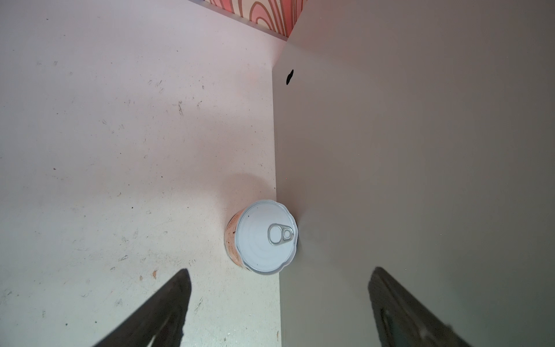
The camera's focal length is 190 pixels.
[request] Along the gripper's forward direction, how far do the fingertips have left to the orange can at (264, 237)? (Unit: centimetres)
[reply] ~9.8 centimetres.
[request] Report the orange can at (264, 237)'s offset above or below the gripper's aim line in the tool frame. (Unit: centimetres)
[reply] Down: 6.9 centimetres.
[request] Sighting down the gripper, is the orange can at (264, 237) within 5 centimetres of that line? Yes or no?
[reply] No.
